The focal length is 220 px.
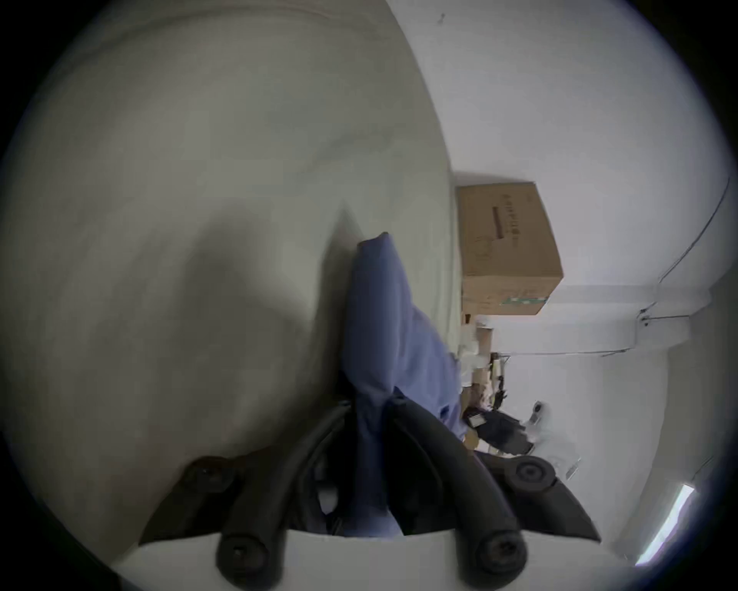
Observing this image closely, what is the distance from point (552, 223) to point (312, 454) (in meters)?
1.689

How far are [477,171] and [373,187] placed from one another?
3.874 feet

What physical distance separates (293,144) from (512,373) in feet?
12.440

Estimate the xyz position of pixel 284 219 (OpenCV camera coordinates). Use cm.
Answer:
(-3.4, -3.1, 8.0)

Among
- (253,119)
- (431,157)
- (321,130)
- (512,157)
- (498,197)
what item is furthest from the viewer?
(498,197)

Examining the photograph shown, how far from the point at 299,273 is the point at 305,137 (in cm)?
6.7

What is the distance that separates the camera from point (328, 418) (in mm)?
77

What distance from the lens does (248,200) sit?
64 mm

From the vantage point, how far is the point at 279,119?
0.224 feet

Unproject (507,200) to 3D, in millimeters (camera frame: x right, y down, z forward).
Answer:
(737, -513, 945)

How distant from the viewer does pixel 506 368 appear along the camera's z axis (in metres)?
2.899

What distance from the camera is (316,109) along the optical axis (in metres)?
0.088

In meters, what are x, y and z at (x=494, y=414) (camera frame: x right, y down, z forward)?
(0.188, 0.178, 0.265)

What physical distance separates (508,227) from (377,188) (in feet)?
3.356

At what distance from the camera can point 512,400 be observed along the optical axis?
268.0cm

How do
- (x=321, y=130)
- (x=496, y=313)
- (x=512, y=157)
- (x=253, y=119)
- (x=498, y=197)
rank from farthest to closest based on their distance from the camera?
(x=496, y=313) > (x=498, y=197) > (x=512, y=157) > (x=321, y=130) > (x=253, y=119)

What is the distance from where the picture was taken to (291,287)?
85mm

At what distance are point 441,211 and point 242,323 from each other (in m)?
0.464

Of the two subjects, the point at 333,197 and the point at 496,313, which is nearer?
the point at 333,197

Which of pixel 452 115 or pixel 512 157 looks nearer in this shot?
pixel 452 115

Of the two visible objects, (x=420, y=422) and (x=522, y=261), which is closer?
(x=420, y=422)

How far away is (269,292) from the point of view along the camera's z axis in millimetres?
75

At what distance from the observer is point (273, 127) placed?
2.62 inches
